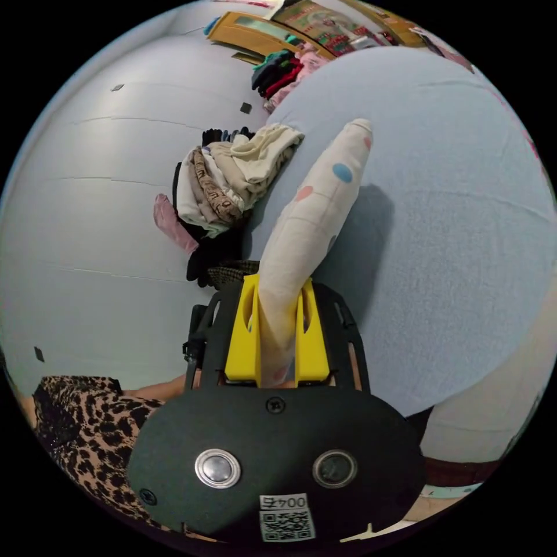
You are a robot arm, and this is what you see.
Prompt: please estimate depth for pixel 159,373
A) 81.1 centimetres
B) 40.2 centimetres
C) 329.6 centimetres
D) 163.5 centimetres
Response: A

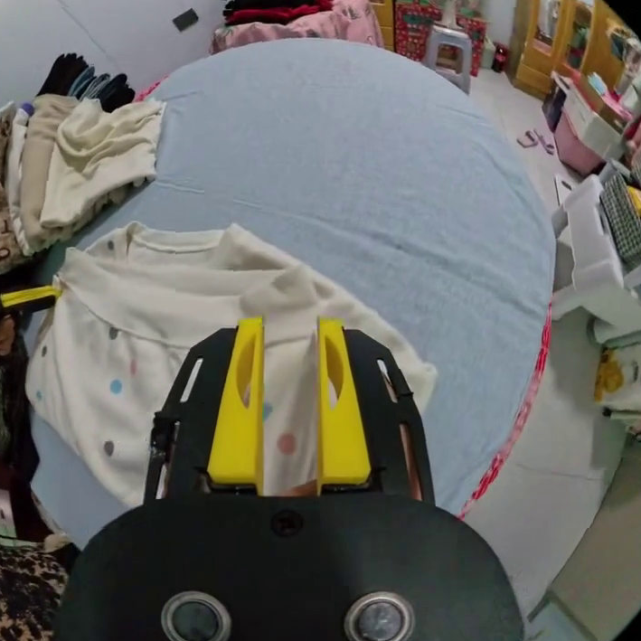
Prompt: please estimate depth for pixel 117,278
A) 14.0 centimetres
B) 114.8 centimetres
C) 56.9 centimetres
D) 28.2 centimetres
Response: D

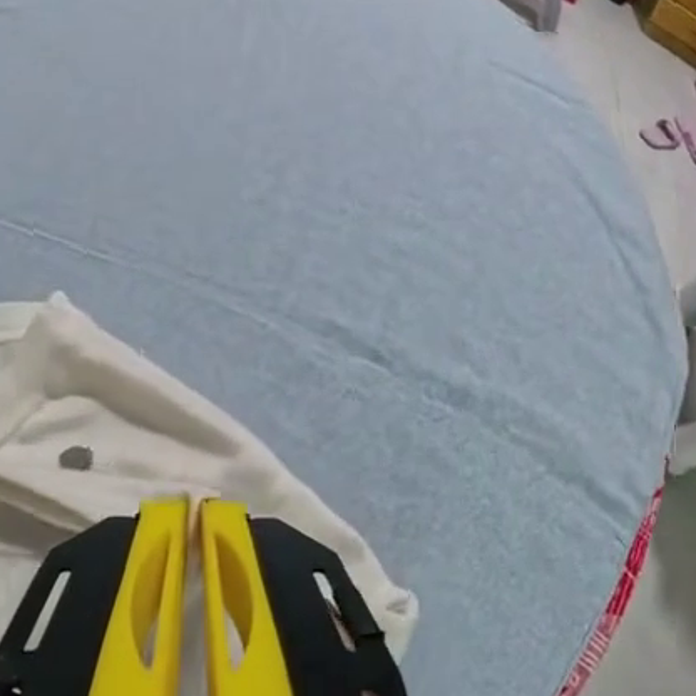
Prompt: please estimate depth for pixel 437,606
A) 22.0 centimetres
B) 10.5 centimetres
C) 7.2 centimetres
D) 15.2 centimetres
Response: A

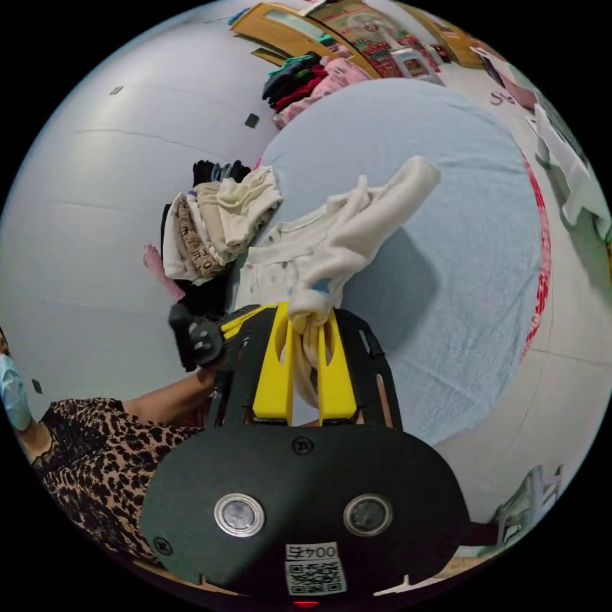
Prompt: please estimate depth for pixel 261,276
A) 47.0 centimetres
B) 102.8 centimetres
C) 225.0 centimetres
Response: A

